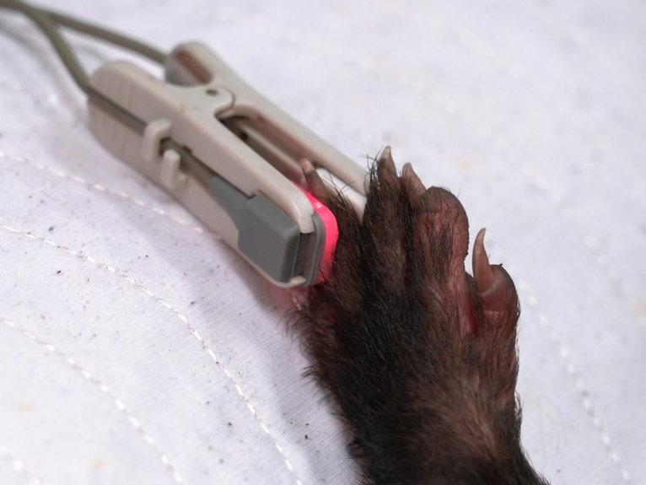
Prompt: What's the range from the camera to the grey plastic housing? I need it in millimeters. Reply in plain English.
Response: Around 244 millimeters.

